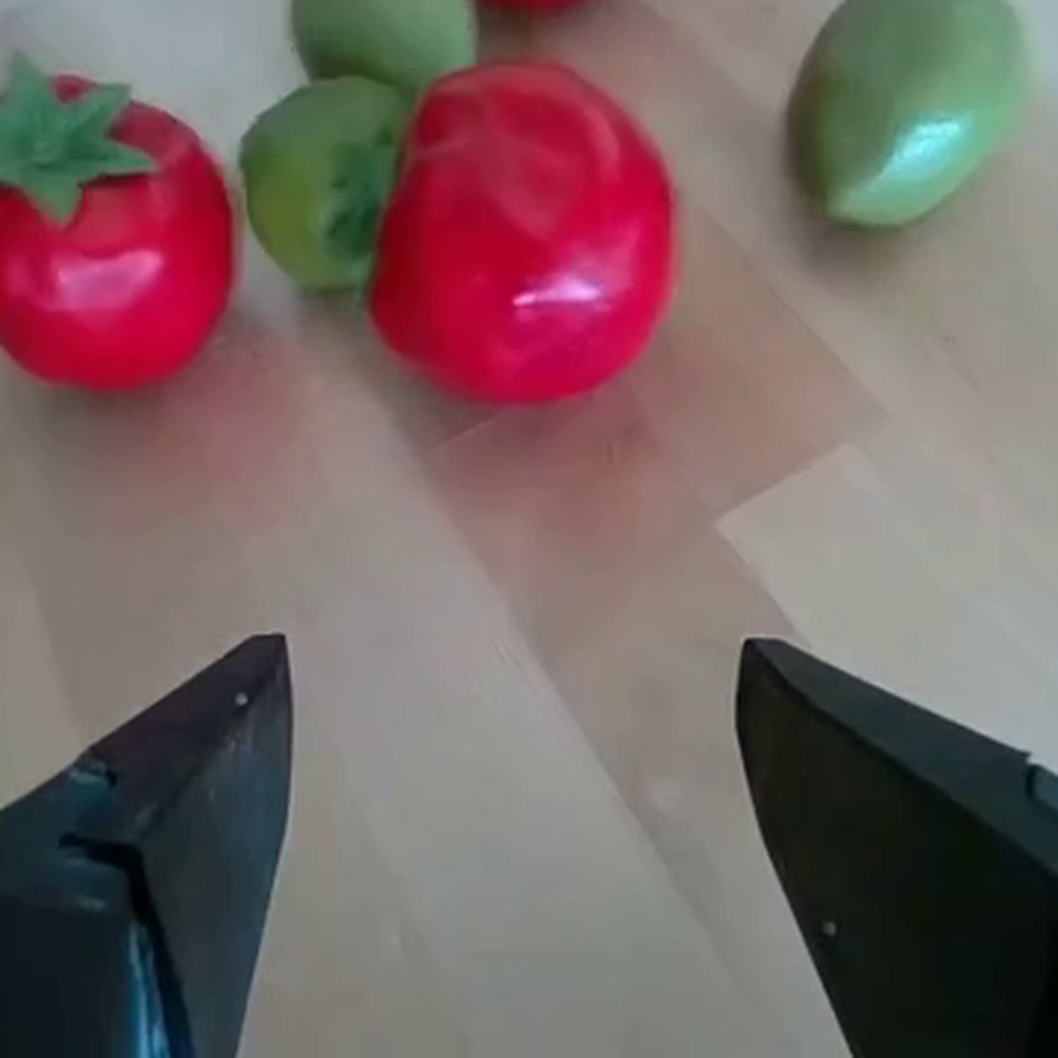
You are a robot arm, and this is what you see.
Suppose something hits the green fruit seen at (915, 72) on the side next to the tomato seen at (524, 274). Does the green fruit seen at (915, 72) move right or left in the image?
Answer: right
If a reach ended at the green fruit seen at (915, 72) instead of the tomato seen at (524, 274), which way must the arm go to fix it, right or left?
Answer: left
